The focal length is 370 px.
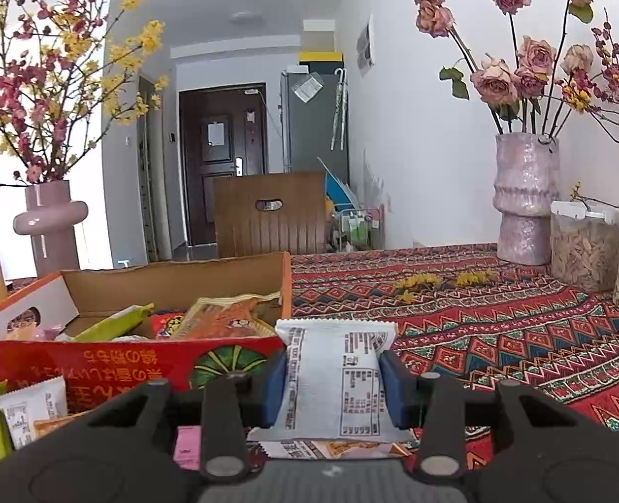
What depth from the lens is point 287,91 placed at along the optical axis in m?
2.936

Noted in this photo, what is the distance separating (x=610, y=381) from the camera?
0.217m

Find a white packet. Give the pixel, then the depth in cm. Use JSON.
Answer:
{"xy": [336, 375], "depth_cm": 11.7}

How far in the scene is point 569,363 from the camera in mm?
259

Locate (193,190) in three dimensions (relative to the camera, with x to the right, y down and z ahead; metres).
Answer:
(-1.544, -0.816, 4.657)

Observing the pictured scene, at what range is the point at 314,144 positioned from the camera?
305.4cm

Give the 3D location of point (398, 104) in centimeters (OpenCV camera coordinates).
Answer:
(42.7, -72.8, 166.7)

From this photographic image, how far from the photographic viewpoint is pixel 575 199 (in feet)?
1.524

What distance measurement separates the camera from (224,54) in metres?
4.003

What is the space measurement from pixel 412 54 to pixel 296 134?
5.652 ft

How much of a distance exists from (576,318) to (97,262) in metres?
3.045

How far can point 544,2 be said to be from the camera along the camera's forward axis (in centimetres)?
53.8

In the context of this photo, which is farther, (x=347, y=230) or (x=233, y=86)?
(x=233, y=86)

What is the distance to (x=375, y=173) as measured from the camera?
222.3 centimetres

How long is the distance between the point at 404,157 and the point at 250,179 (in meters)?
0.812

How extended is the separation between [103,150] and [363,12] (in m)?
2.186

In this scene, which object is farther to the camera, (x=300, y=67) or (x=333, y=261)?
(x=300, y=67)

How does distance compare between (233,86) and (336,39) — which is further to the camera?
(233,86)
